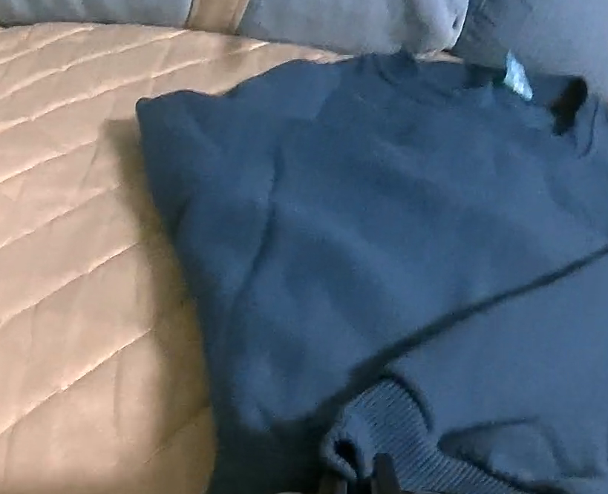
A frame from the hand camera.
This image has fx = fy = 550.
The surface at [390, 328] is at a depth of 8.0 inches.
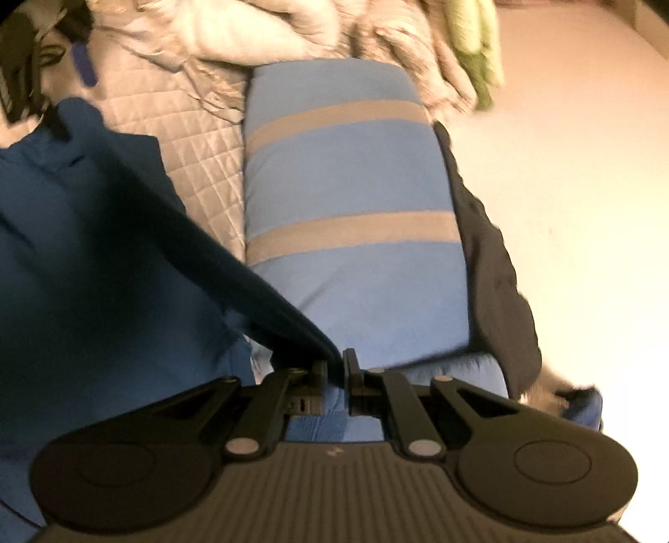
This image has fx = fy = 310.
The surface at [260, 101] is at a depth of 18.4 inches.
